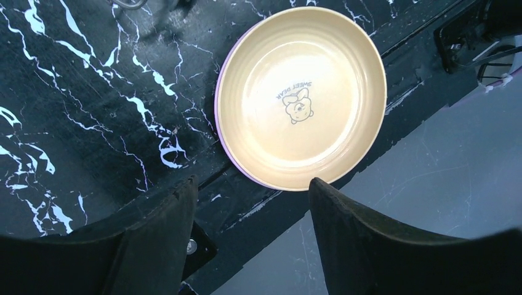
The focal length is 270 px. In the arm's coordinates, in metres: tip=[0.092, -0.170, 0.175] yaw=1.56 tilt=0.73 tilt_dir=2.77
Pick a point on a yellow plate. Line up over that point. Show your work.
Yellow plate: at (301, 89)
Spot straight below the gripper: (210, 138)
Error right in the image ≈ 0.105 m
Error up in the image ≈ 0.055 m
Image right, in the arm's axes = (cos(yaw), sin(yaw)) = (cos(1.56), sin(1.56)) = (0.011, 1.000)
Image up, in the arm's axes = (-sin(yaw), cos(yaw)) = (-1.000, 0.011)
Move = error right × image right + error up × image up = 0.105 × (0.011, 1.000) + 0.055 × (-1.000, 0.011) = (-0.054, 0.106) m
New position = tip + move = (0.092, -0.170) + (-0.054, 0.106) = (0.038, -0.064) m
Distance to move = √((-0.054)² + 0.106²) = 0.119 m
Lined up already (within 0.02 m)? 0.119 ≥ 0.02, so no
